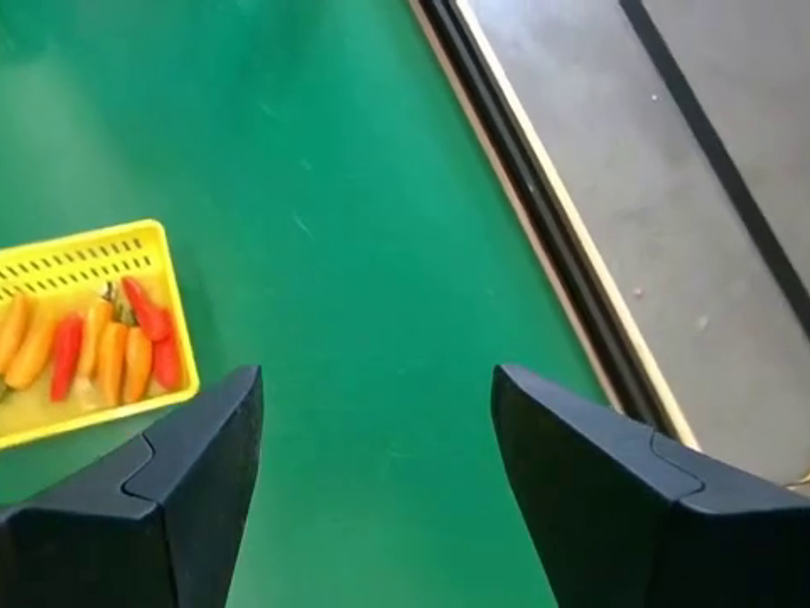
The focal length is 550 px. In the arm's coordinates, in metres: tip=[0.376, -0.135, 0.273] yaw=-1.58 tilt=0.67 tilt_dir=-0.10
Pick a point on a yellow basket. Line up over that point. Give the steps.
Yellow basket: at (39, 330)
Where the gripper would land: (324, 456)
Gap right in the image: about -0.191 m
Gap up in the image: about 0.077 m
Image right, in the arm's axes = (cos(yaw), sin(yaw)) = (cos(-1.58), sin(-1.58)) = (-0.009, -1.000)
Image up, in the arm's axes = (-sin(yaw), cos(yaw)) = (1.000, -0.009)
Move = gap right * image right + gap up * image up = -0.191 * (-0.009, -1.000) + 0.077 * (1.000, -0.009) = (0.079, 0.190) m
Target = tip + move = (0.376, -0.135) + (0.079, 0.190) = (0.455, 0.055) m
Distance to move = sqrt(0.079^2 + 0.190^2) = 0.206 m
Lined up to begin with (within 0.02 m)? 0.206 >= 0.02, so no
